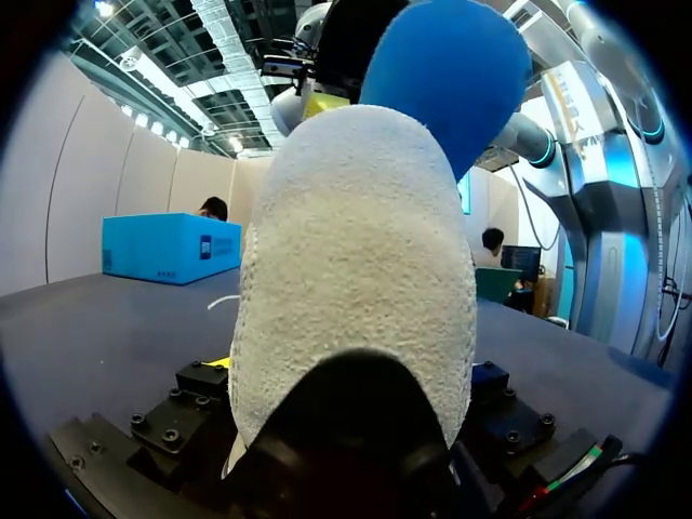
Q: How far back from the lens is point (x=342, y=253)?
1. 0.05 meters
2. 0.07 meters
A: 1
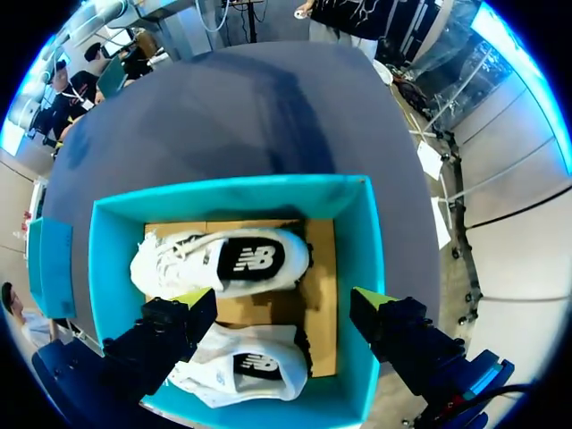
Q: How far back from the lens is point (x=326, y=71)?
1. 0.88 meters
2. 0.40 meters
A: 2
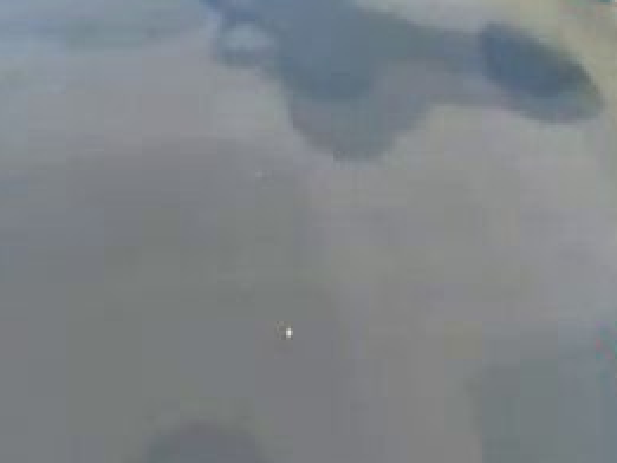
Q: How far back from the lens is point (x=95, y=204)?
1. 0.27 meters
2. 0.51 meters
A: 1
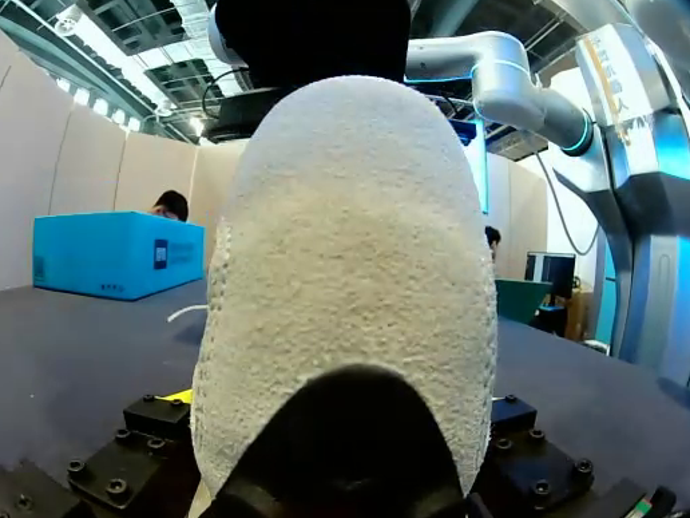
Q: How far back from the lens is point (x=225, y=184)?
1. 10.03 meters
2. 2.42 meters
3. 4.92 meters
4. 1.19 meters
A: 2
